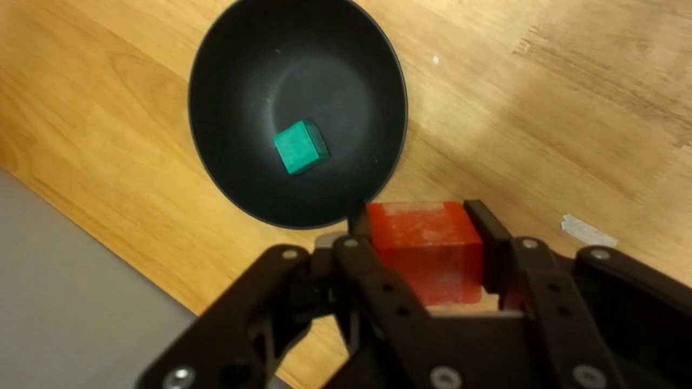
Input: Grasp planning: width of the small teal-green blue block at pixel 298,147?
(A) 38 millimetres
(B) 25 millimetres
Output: A
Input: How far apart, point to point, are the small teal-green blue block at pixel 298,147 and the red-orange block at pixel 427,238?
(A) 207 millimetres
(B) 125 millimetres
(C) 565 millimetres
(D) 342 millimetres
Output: A
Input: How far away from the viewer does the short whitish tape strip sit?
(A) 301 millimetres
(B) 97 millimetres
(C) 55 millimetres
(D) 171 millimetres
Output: A
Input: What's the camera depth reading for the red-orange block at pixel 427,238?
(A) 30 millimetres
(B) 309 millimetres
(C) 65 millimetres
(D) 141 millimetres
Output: D
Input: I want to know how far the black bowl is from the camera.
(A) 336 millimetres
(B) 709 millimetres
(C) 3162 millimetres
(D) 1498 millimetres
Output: A
